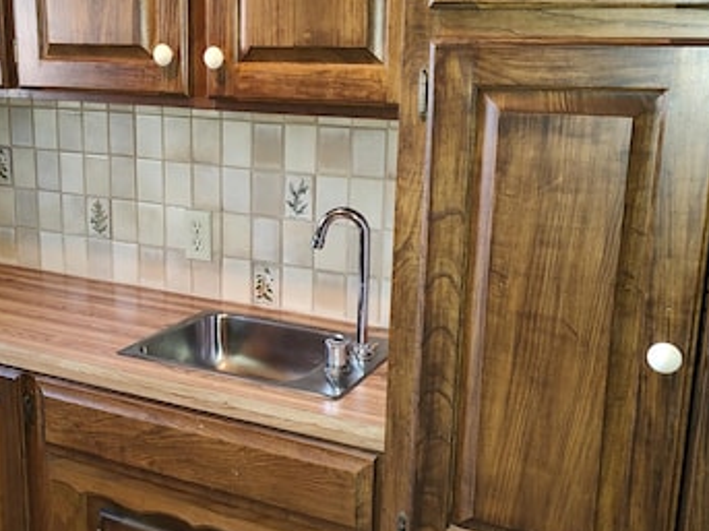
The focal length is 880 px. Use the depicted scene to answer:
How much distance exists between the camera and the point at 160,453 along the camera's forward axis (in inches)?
60.5

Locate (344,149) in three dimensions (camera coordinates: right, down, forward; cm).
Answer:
(-2, -24, 185)

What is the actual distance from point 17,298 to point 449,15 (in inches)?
50.9

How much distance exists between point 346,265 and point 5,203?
3.20ft

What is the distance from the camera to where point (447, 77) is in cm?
114

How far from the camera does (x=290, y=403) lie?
57.1 inches

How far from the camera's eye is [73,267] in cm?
220

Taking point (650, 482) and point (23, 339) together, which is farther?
point (23, 339)

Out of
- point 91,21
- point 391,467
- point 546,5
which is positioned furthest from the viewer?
point 91,21

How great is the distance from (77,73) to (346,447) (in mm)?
874

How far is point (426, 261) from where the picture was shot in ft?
3.94

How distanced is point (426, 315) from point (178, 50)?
0.70 m

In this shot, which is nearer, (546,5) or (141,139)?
(546,5)

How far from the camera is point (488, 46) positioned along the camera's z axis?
1.11 meters

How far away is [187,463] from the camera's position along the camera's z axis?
1518 mm

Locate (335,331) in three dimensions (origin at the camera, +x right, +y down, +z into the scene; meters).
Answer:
(-0.04, 0.14, 1.86)

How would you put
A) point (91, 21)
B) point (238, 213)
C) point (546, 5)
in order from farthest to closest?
point (238, 213) > point (91, 21) > point (546, 5)

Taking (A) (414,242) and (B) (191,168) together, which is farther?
(B) (191,168)

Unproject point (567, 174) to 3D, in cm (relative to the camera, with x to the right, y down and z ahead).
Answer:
(26, -11, 110)

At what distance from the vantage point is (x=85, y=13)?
1610 millimetres

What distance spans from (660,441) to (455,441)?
0.26 m

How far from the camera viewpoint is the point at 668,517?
114 centimetres

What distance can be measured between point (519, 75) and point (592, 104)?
9 centimetres
